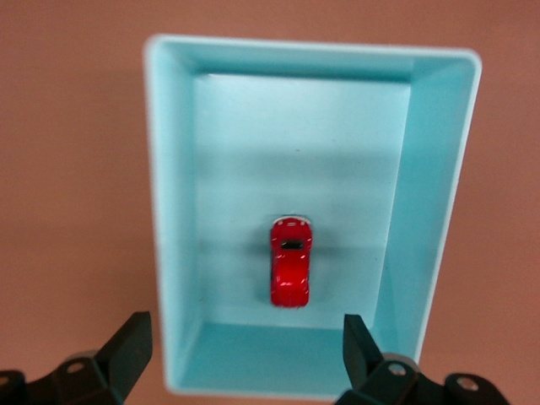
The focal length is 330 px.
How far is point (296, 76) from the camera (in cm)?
32.8
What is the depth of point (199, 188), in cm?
36.2
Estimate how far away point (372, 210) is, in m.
0.367
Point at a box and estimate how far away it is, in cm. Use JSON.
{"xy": [421, 212], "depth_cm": 30.3}
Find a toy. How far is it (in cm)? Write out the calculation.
Pixel: (290, 271)
Opposite edges: (291, 216), (291, 307)
Apparent size = 307 - 216 = 91 px
Real size ≈ 9.9 cm
Distance = focal length × real size / apparent size = 330 × 9.9 / 91 = 35.9 cm
